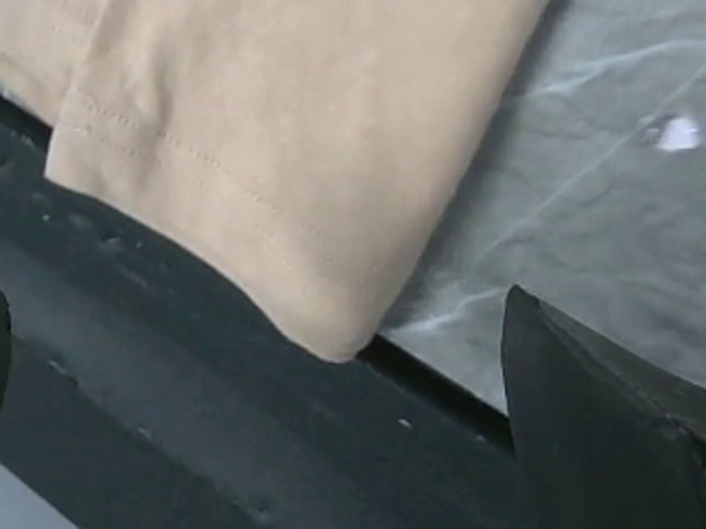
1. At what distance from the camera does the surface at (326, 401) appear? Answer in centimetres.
21.8 centimetres
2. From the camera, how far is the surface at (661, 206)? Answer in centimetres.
16.8 centimetres
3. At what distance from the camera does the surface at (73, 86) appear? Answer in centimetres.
20.9 centimetres
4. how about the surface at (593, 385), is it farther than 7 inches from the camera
no
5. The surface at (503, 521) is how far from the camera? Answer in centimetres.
20.5 centimetres
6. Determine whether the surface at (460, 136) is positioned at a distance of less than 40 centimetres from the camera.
yes
